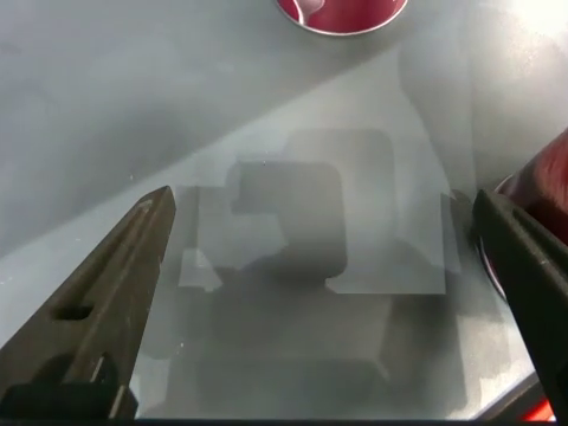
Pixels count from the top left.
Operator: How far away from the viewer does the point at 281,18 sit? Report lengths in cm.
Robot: 19.5 centimeters.
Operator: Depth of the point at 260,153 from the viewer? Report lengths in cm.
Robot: The camera is 16.5 centimeters from the point at 260,153.
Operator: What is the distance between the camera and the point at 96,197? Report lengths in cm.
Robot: Depth: 16.3 centimeters.
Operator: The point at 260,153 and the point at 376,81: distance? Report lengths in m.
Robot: Just about 0.063 meters.
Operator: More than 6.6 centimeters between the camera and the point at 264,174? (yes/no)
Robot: yes
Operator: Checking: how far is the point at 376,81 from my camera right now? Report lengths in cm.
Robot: Depth: 17.5 centimeters.
